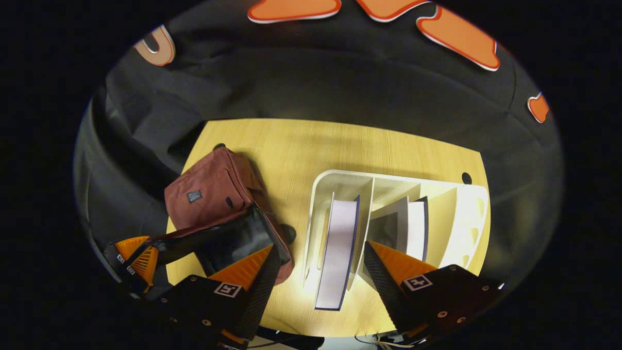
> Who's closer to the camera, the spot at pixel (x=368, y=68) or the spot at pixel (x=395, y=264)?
The spot at pixel (x=395, y=264).
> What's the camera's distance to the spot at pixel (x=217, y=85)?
About 30.3 cm.
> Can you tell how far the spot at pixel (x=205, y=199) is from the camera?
About 34.0 cm.
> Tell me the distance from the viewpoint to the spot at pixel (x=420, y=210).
About 16.0 cm.
